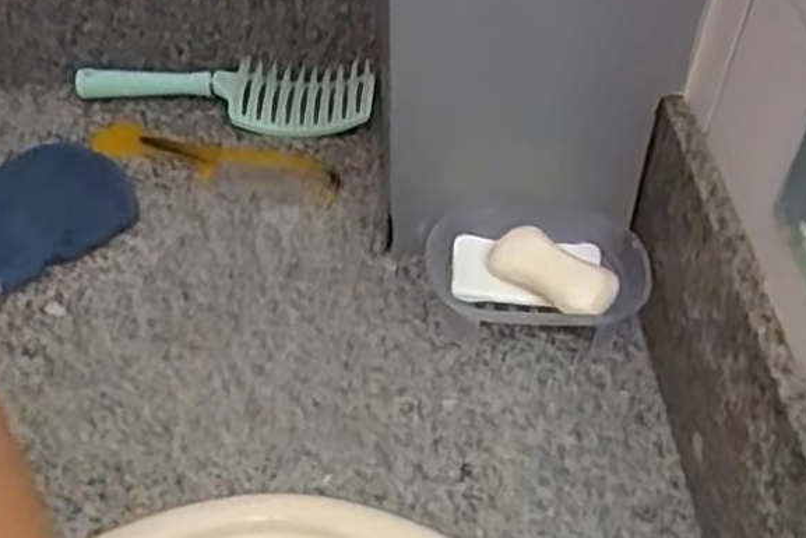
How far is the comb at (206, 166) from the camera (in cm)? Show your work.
Edges: (92, 135), (340, 184)
Real size parallel to the image plane: about 21.1 cm
Size in the image = sqrt((340 - 92)^2 + (184 - 135)^2) = 253 px
Focal length: about 910 px
Depth = focal length * real size / size in the image = 910 * 21.1 / 253 = 75.9 cm
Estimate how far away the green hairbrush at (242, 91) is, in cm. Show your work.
Edges: (76, 93), (372, 99)
Real size parallel to the image plane: about 25.7 cm
Size in the image = sqrt((372 - 76)^2 + (99 - 93)^2) = 296 px
Depth = focal length * real size / size in the image = 910 * 25.7 / 296 = 79.0 cm
